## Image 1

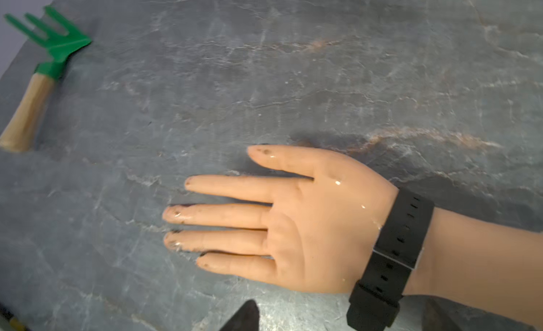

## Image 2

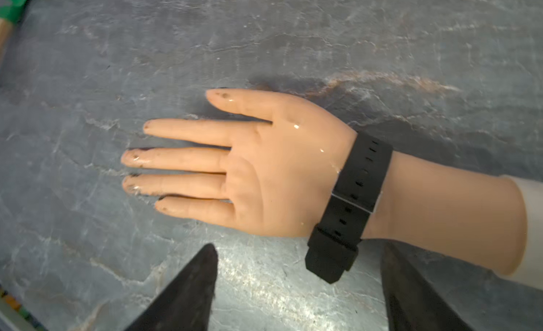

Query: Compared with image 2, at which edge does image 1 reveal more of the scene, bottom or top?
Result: Top
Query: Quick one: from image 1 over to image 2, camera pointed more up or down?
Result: Down
